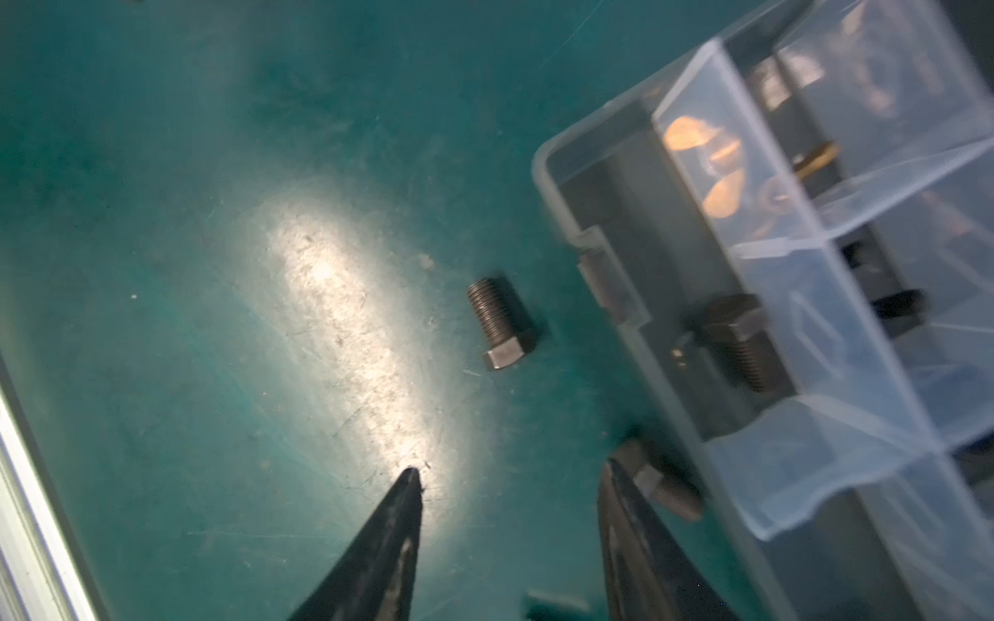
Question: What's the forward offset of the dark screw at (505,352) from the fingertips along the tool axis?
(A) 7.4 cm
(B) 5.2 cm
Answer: (A)

